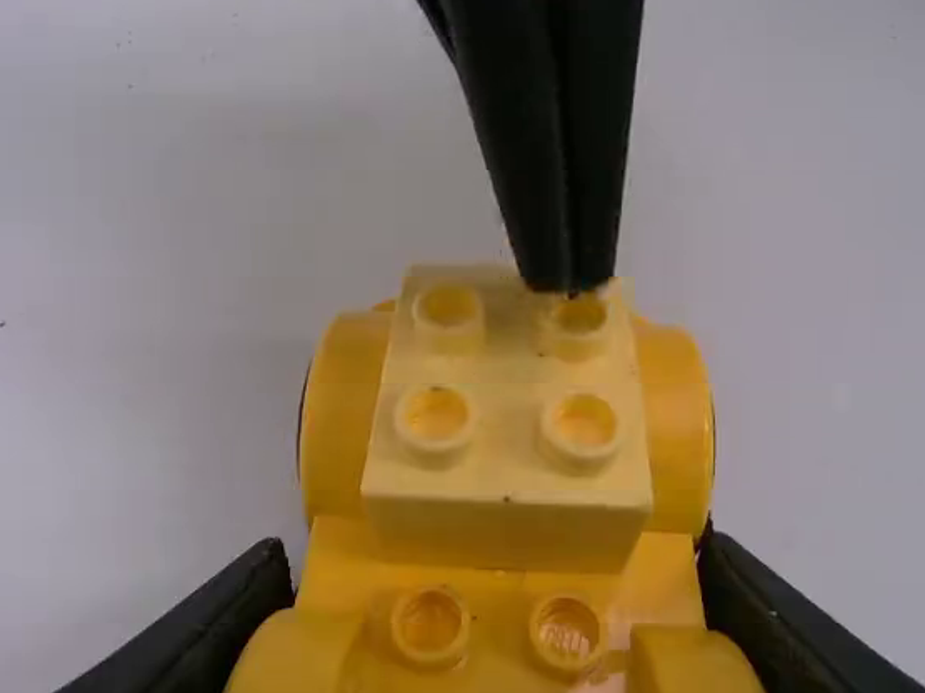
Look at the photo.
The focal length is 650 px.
The in-plane displacement between the gripper axis and the yellow block at pixel (x=510, y=462) amounts to 0.2 centimetres right and 2.9 centimetres up.
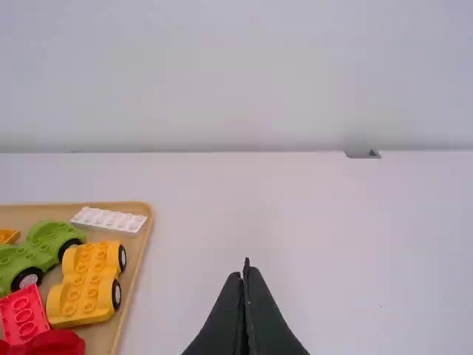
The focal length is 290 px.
The in-plane displacement between the gripper axis and the yellow block at pixel (x=79, y=301) amounts to 15.3 centimetres left and 14.6 centimetres down.
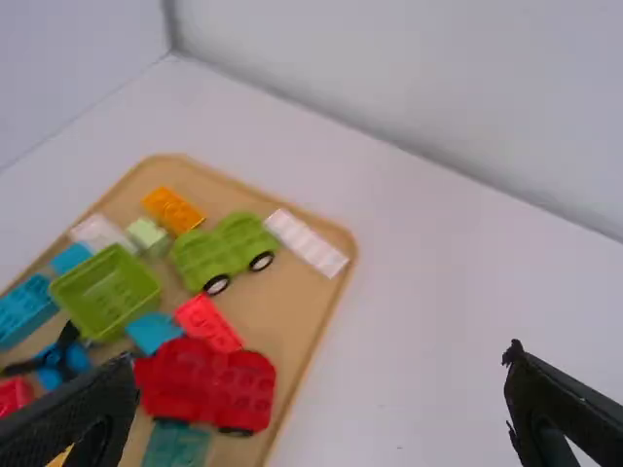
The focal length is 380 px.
The in-plane displacement between the gripper axis and the red vehicle at pixel (x=189, y=383) amounts to 9.8 centimetres left and 14.9 centimetres down.
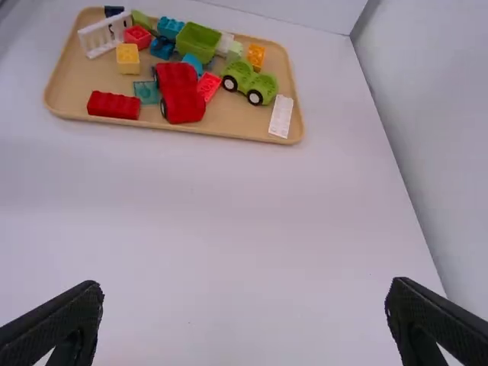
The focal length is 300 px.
The in-plane displacement between the gripper axis and the green toy car at pixel (x=258, y=87) amounts to 1.9 centimetres right and 0.6 centimetres up.
